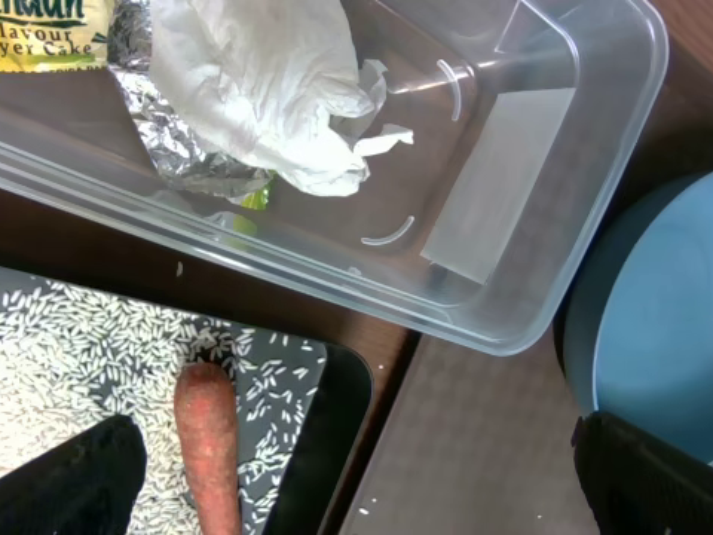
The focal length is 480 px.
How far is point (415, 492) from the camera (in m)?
0.301
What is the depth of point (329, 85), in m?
0.153
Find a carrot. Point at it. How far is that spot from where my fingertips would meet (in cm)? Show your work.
Where the fingertips would meet: pixel (350, 439), depth ≈ 9.5 cm
Carrot: pixel (205, 396), depth ≈ 21.1 cm
Forward = object depth - fingertip depth = 21.1 - 9.5 = 11.6 cm
Right of the fingertips ≈ -6.5 cm
Down from the fingertips ≈ 2.2 cm
Distance = √(forward² + right² + down²) = √(11.6² + (-6.5)² + 2.2²) = 13.5 cm
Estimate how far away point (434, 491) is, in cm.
30.7
